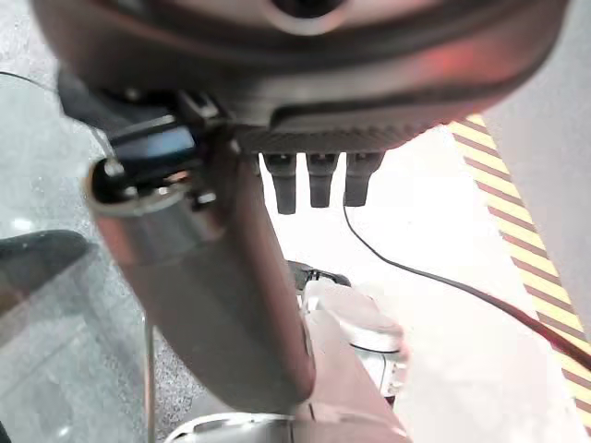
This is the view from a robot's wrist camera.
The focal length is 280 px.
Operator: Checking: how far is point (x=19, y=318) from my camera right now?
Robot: about 57.8 centimeters
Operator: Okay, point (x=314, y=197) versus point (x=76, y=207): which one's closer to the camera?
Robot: point (x=314, y=197)
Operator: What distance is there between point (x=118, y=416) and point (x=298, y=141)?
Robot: about 78.1 centimeters
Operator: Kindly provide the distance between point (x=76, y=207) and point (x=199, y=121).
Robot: about 79.9 centimeters
